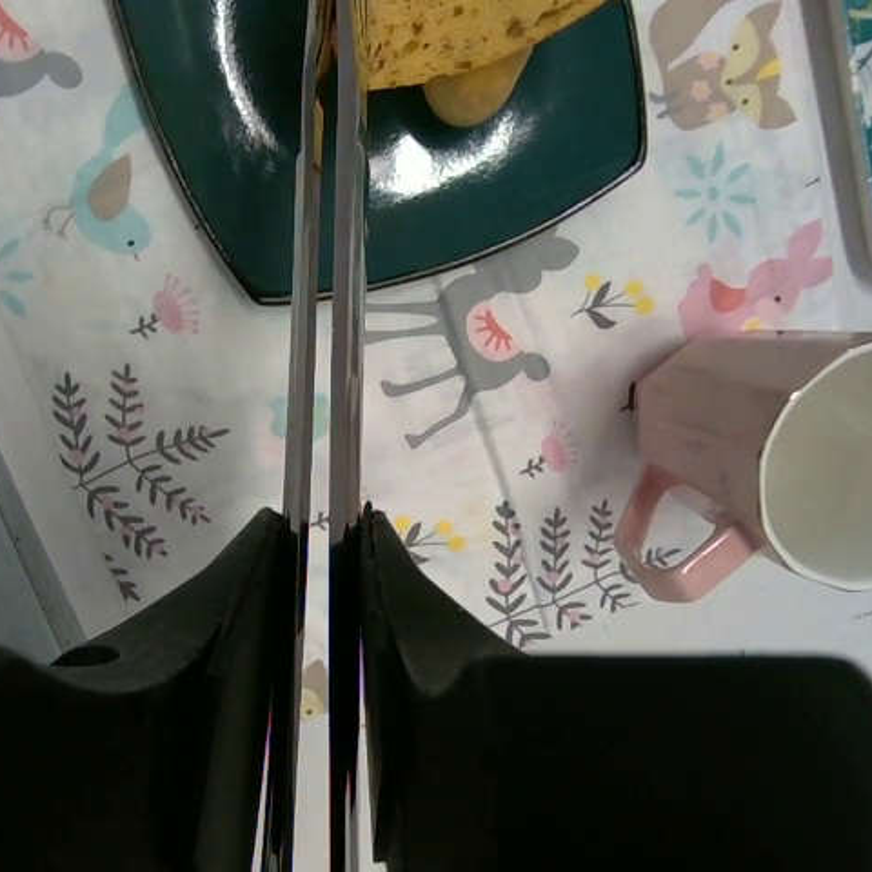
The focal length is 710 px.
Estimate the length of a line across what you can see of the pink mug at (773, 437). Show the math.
Real size ≈ 7.9 cm
Endpoints: (773, 333), (773, 560)
Size in the image = 560 − 333 = 227 px
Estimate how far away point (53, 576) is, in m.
0.314
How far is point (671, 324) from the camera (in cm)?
31.8
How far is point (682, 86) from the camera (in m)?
0.297
